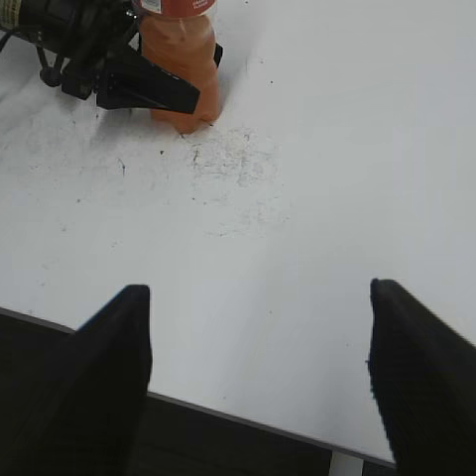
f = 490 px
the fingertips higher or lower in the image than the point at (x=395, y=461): higher
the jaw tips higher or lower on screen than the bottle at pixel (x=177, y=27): lower
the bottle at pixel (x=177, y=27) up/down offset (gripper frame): 5.5 centimetres up
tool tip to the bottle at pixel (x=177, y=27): 25.5 centimetres
